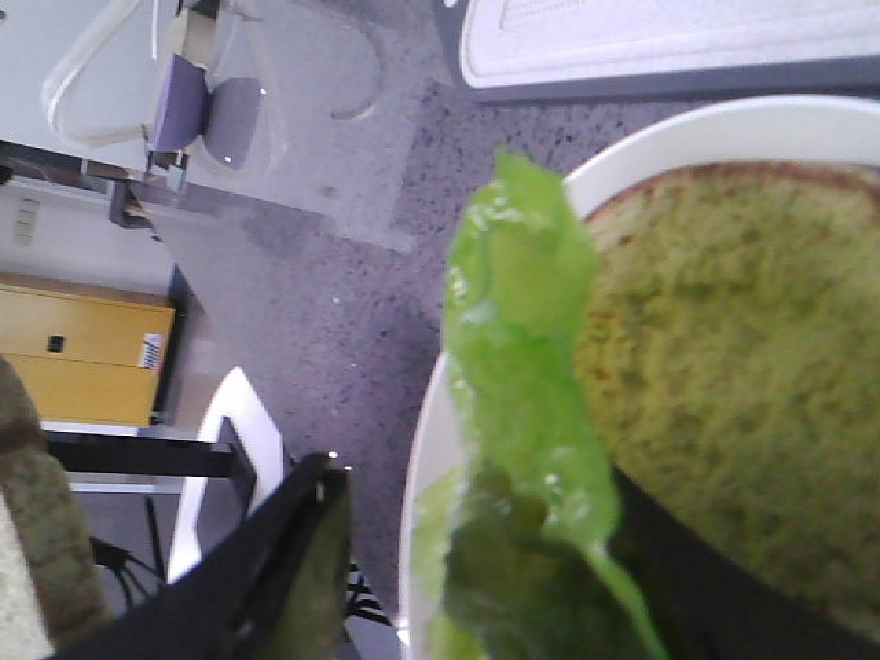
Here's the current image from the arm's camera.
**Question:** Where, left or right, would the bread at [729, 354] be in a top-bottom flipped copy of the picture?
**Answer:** Right.

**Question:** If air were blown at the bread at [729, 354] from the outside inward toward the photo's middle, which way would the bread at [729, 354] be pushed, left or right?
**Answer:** Left.

